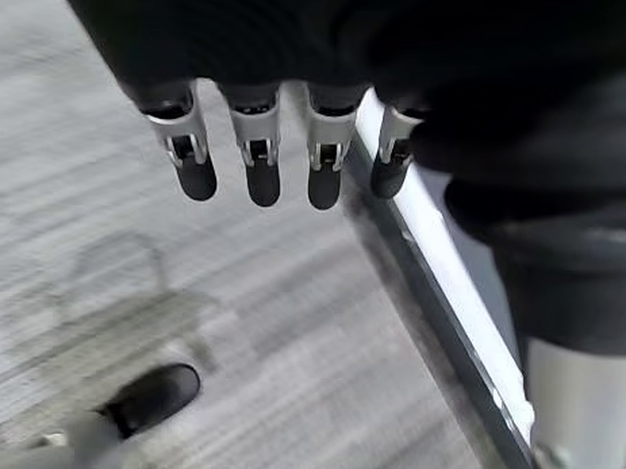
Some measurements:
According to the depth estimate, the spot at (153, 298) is 564 mm from the camera.
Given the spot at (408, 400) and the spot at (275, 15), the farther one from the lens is the spot at (408, 400).
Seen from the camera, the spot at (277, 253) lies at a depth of 624 mm.
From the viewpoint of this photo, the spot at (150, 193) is 599 mm away.
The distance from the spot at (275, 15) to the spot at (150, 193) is 575 mm.
